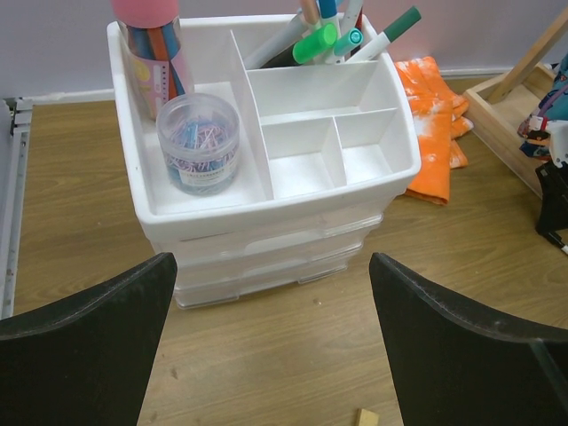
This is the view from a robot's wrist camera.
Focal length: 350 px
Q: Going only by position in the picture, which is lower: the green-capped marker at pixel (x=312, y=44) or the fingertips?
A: The fingertips are lower in the picture.
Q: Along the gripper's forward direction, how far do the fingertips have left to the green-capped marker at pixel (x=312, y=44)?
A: 20.2 cm from the fingertips.
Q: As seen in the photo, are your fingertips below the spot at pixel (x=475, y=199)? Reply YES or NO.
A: YES.
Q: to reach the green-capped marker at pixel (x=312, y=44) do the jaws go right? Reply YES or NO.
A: YES
